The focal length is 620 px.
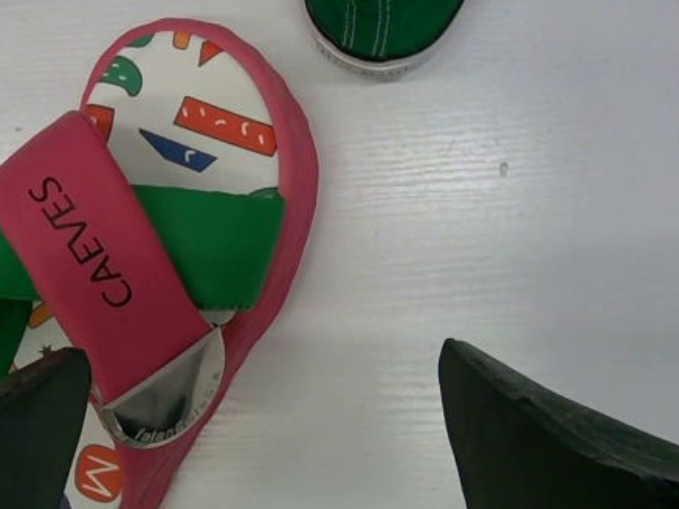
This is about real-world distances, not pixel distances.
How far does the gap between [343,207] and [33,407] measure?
0.589 feet

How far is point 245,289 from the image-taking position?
226 mm

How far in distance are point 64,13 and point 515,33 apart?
7.80 inches

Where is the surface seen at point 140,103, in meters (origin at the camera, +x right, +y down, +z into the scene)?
(-0.078, -0.059, 0.236)

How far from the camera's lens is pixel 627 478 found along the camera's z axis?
0.07m

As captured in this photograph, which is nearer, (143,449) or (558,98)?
(143,449)

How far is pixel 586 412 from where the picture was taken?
101 mm

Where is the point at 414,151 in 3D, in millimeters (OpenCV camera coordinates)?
(32, -45, 274)

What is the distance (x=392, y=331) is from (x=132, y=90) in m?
0.15

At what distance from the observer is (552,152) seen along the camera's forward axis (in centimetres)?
27.6

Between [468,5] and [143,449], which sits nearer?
[143,449]

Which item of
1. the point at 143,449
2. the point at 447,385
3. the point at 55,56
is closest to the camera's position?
the point at 447,385

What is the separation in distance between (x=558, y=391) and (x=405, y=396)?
6.8cm

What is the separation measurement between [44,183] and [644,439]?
171 mm

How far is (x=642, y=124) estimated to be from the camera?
27.7cm

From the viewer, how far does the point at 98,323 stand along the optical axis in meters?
0.19

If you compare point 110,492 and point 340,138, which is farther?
point 340,138

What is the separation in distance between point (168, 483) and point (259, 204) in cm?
13.3

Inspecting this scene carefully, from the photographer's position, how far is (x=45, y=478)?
117 mm

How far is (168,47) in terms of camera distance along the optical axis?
233 mm

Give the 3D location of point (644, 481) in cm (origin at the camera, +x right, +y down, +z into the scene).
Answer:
(3.3, 2.5, 6.9)

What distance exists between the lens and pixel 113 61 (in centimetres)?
23.5

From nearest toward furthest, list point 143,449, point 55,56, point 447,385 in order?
point 447,385 → point 143,449 → point 55,56
